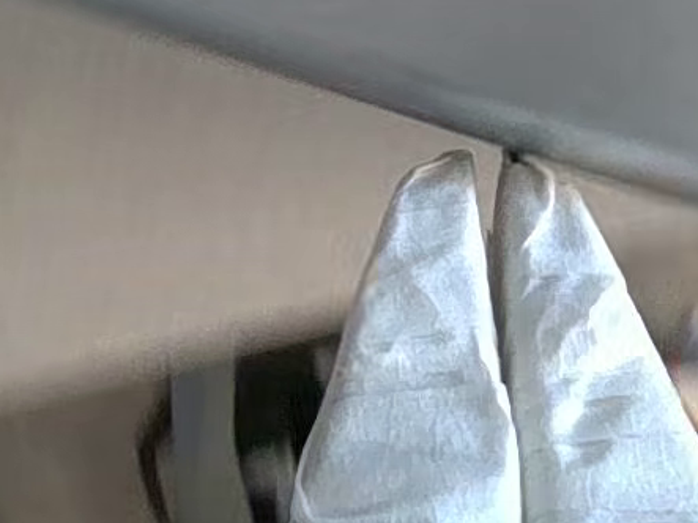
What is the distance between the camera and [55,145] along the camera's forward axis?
42.4 centimetres

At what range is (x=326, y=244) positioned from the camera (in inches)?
15.93

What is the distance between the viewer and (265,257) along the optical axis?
413 millimetres

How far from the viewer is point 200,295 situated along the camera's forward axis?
423 mm

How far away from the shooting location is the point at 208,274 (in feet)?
1.38

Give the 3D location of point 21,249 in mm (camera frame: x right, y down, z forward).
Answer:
(-140, -5, 439)

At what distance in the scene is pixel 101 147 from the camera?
420 millimetres

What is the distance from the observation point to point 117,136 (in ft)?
1.37

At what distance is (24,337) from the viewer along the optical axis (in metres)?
0.45

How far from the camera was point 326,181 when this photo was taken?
0.40 metres

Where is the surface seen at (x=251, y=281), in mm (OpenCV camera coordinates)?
(-40, 8, 417)
